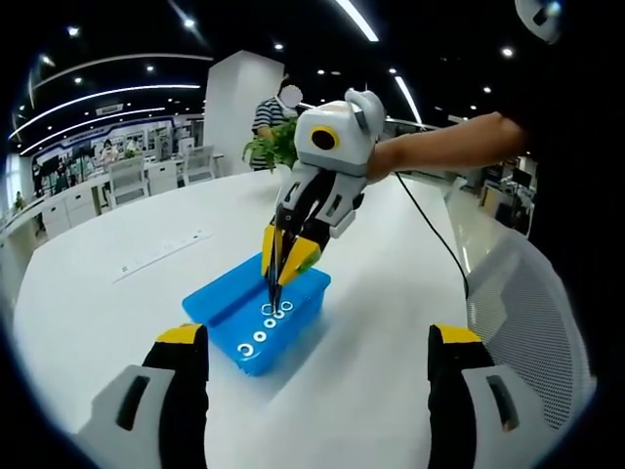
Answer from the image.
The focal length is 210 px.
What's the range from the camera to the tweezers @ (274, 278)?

18.2 centimetres

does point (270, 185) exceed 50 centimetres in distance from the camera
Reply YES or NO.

YES

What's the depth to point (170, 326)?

21.6 centimetres

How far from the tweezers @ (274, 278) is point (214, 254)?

27.4 centimetres

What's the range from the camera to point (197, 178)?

238.9 centimetres

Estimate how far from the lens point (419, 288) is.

34.5 centimetres

